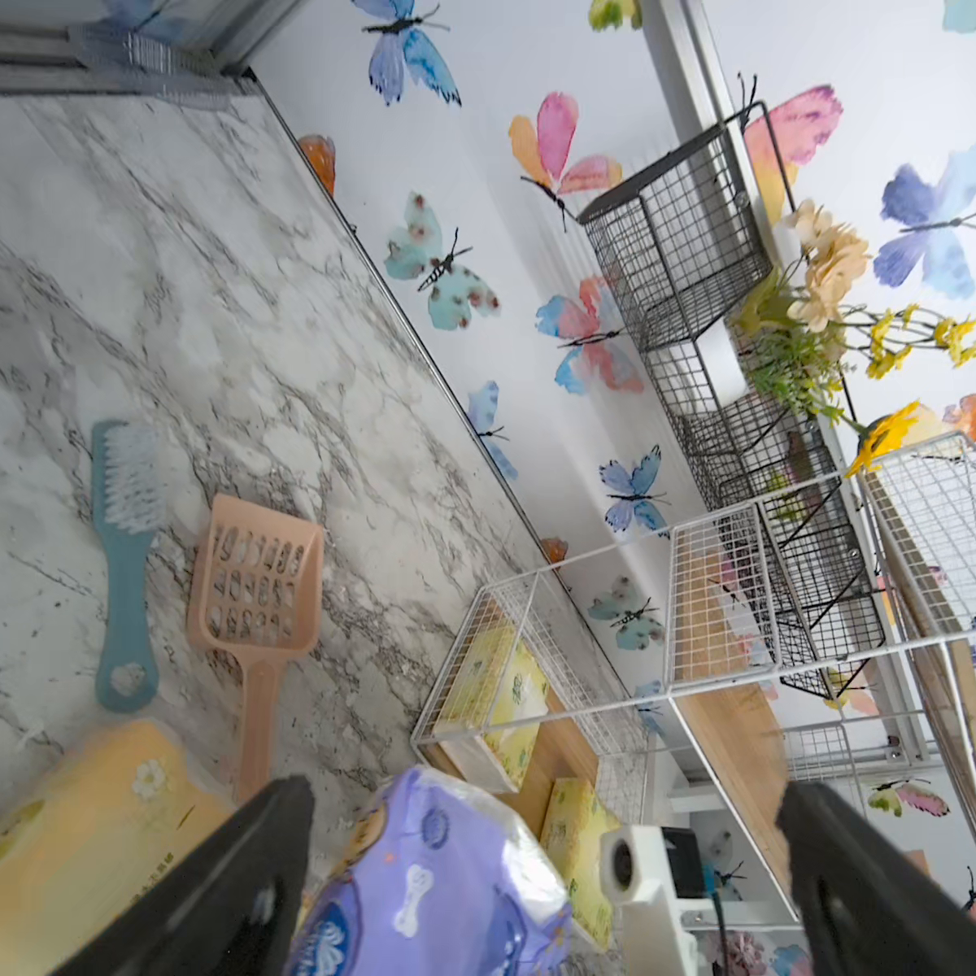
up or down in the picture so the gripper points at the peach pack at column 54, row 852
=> Down.
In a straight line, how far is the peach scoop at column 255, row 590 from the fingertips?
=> 0.362 m.
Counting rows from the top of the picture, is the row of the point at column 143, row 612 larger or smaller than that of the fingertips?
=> Smaller.
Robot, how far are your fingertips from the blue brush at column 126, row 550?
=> 0.342 m.
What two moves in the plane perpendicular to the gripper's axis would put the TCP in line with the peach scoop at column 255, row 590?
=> Left: 0.207 m / down: 0.145 m.
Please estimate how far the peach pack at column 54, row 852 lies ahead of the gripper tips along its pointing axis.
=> 0.081 m.
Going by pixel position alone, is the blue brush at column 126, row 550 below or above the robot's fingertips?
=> Above.
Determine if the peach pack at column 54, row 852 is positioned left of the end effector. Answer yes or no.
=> Yes.
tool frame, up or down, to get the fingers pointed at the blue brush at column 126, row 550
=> Down.
